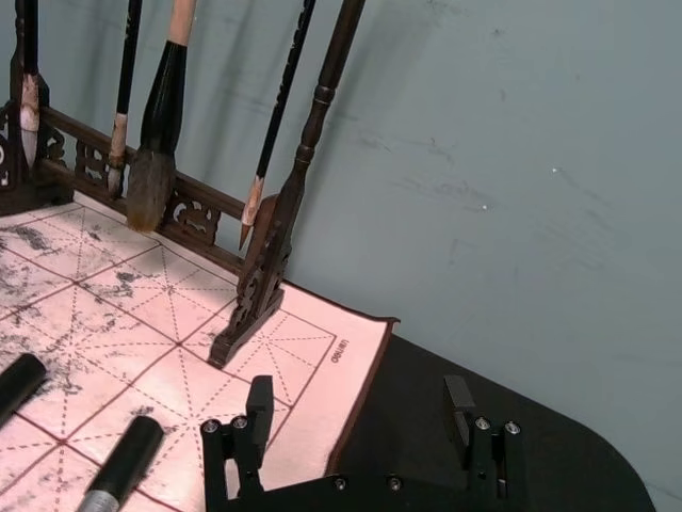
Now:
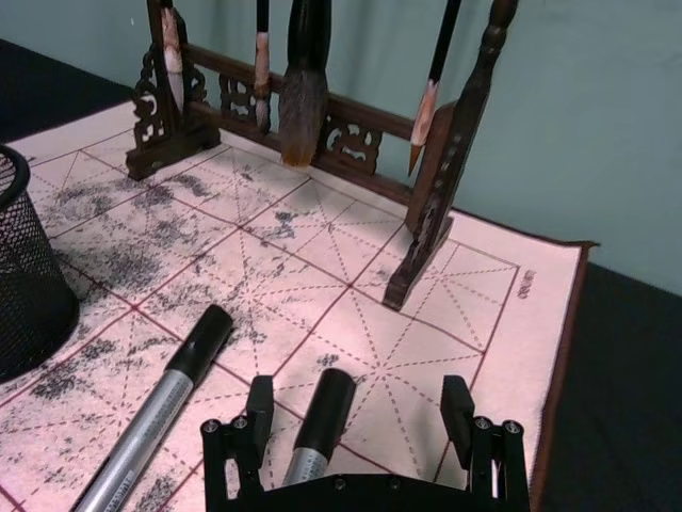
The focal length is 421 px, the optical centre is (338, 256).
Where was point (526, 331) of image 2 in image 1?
[332, 389]
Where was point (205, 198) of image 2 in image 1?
[43, 252]
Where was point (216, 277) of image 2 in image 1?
[38, 329]
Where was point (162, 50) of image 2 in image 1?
[19, 109]
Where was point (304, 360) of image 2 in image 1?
[117, 410]
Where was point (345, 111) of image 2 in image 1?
[190, 189]
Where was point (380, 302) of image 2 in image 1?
[205, 360]
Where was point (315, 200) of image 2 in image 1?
[161, 264]
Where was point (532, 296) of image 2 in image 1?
[342, 360]
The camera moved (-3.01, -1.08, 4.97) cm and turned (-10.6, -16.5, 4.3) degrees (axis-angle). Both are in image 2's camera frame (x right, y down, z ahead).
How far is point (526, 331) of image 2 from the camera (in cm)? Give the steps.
In image 1: (332, 389)
Lens distortion: small
With the camera's turn undone = (332, 389) rotated by (10.6, 16.5, -4.3) degrees = (461, 306)
Disparity in x = 461 - 526 = -65 px
Pixels from centre = 461 - 338 = 123 px
Depth = (focal length * move right - pixels from centre * move ahead) / disparity = (421 * (-3.01) - 123 * 4.97) / (-65) = (-1267.21 - 611.31) / (-65) = -1878.52 / (-65) = 28.9 cm
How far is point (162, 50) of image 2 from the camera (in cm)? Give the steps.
In image 1: (19, 109)
Lens distortion: small
With the camera's turn undone = (19, 109) rotated by (10.6, 16.5, -4.3) degrees = (153, 65)
Disparity in y = 65 - 50 = 15 px
Pixels from centre = 65 - 256 = -191 px
Depth = (focal length * move down - pixels from centre * move ahead) / disparity = (421 * (-1.08) - (-191) * 4.97) / 15 = (-454.68 - (-949.27)) / 15 = 494.59 / 15 = 33.0 cm
